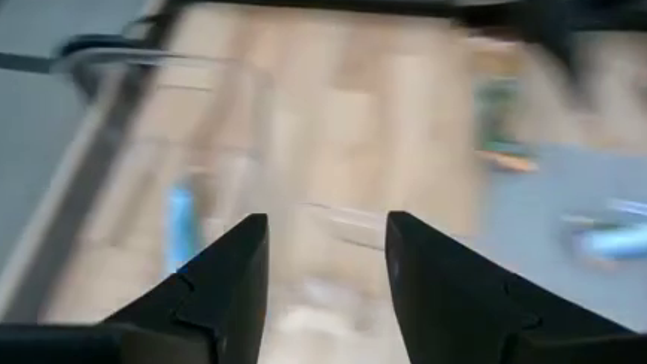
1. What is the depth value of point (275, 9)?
0.549m, roughly.
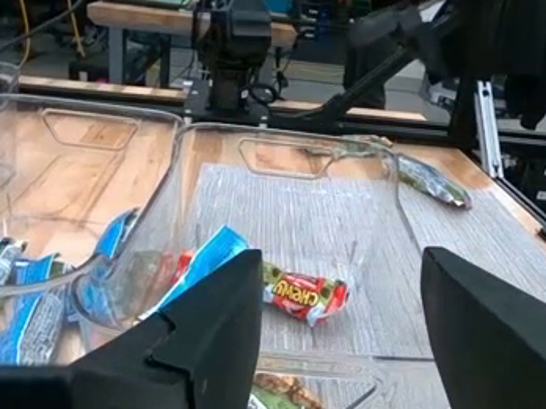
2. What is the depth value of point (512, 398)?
0.069m, roughly.
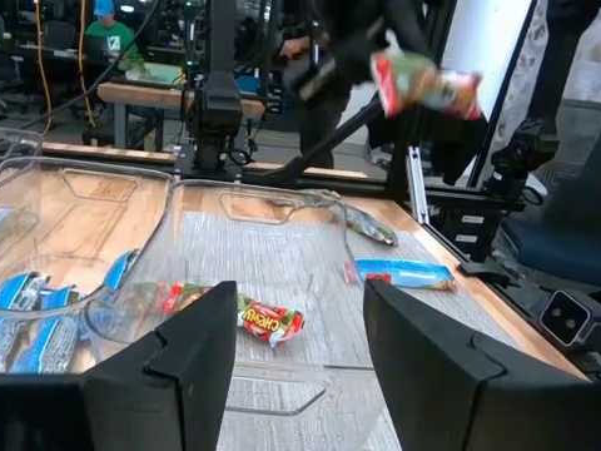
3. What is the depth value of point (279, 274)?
0.468m, roughly.
